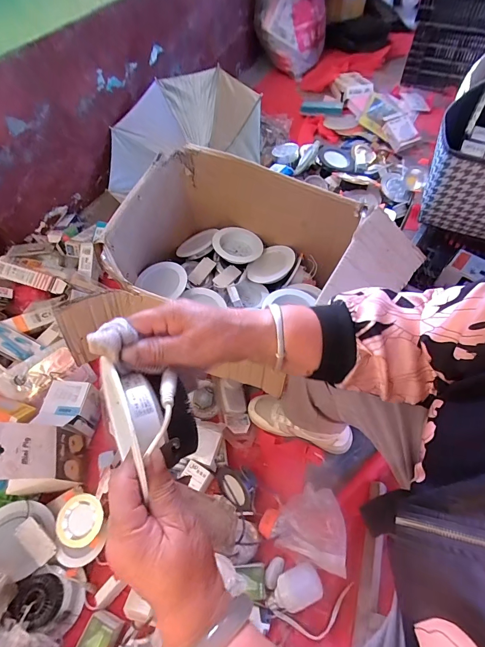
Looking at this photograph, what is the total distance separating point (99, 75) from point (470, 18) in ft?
5.636

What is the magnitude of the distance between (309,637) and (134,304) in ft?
2.224

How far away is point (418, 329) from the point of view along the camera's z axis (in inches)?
12.51

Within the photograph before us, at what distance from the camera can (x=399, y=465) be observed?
43.2 centimetres

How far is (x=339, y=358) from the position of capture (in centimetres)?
32.5

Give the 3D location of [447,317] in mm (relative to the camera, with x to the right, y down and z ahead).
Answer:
(176, -5, 289)

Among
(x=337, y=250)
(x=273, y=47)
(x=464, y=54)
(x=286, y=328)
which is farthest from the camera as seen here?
(x=273, y=47)

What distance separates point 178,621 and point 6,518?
24.80 inches

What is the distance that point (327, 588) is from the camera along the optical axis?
62.8cm

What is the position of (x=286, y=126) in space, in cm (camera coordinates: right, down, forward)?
(20.5, -92.7, 158.6)

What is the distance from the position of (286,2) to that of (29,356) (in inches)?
98.32

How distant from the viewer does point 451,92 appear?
1688mm

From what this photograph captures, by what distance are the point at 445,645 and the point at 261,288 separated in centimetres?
75.2

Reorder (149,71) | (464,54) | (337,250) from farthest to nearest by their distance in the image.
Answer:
(464,54) → (149,71) → (337,250)

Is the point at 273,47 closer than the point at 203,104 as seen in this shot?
No

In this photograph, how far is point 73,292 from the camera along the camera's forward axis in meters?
0.939

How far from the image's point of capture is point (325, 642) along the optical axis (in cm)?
60.2

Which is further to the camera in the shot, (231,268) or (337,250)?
(231,268)

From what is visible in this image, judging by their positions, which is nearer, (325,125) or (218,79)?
(218,79)

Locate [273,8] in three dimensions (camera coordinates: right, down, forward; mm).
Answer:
(190, -1958, 2098)

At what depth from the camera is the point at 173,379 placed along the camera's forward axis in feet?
0.900

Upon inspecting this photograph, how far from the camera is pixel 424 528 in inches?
9.18

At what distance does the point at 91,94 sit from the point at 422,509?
5.082 feet
